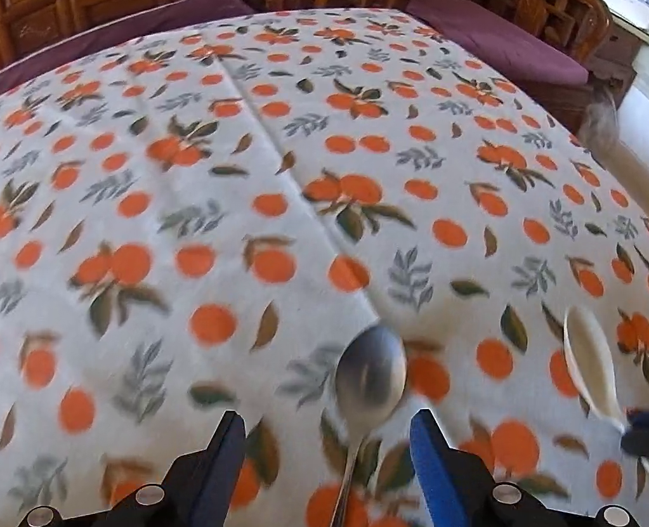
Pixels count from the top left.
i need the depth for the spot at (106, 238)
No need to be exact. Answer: 20 cm
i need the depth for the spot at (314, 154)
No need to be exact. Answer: 25 cm
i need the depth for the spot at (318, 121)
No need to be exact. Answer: 27 cm
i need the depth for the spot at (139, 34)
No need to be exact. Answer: 65 cm
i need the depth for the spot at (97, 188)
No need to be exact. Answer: 22 cm
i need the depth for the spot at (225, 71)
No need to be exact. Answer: 32 cm
